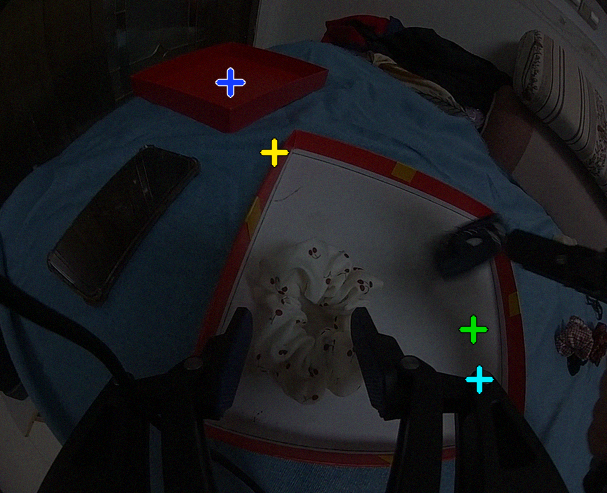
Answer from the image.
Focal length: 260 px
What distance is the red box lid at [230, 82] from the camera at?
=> About 333mm
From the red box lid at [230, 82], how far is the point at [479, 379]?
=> About 443mm
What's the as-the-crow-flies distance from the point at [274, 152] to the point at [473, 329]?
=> About 260mm
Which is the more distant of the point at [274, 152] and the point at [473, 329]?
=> The point at [274, 152]
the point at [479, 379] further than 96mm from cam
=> No
